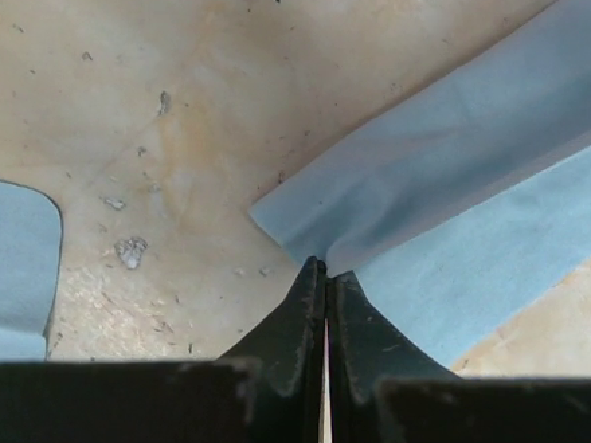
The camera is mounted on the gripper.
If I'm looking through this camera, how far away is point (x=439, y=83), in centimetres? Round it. Its depth is about 15 cm.
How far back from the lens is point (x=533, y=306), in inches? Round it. Maybe 7 in.
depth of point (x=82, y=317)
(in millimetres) 157 mm, roughly.
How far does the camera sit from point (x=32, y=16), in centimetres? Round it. It's roughly 14 cm from the lens.
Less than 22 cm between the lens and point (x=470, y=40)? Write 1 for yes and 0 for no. 1
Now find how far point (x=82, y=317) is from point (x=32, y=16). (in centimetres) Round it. ~8 cm
